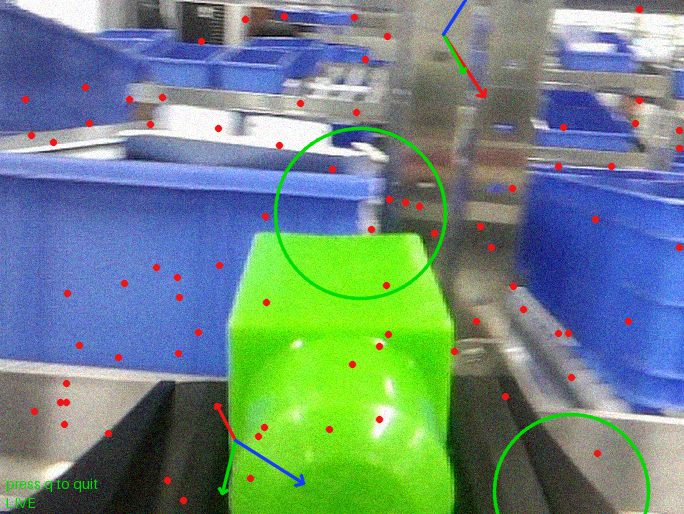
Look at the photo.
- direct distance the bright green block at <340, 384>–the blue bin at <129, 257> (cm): 43
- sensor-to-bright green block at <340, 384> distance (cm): 9
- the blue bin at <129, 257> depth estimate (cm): 49
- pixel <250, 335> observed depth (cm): 9
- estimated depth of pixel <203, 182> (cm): 46
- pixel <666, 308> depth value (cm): 54
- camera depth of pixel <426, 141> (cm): 56
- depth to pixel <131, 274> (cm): 49
